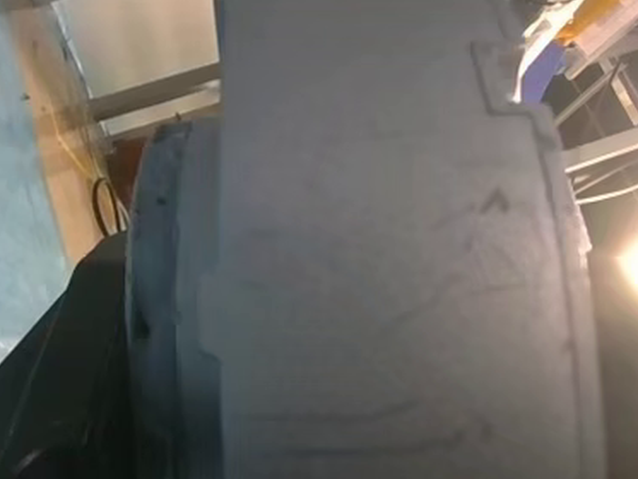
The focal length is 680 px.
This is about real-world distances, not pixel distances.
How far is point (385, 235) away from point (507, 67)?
0.023 metres

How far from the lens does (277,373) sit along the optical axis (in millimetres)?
61

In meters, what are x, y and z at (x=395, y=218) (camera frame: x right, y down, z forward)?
(0.007, -0.002, 0.064)

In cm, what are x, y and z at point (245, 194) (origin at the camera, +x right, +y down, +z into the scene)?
(-0.7, -0.4, 6.3)

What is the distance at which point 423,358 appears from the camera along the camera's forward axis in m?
0.063

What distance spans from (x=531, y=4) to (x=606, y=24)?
19.5 cm

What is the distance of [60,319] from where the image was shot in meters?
0.070

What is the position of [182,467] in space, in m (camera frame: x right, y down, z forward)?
(-0.014, 0.023, 0.068)

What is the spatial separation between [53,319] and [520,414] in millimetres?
48

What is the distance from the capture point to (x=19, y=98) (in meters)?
0.533

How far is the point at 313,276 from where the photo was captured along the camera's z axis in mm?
62

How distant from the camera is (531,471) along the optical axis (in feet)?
0.211

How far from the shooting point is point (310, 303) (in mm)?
62

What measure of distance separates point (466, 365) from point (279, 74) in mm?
34

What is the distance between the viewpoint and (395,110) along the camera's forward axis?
67 mm

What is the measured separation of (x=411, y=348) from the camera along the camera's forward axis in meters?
0.063
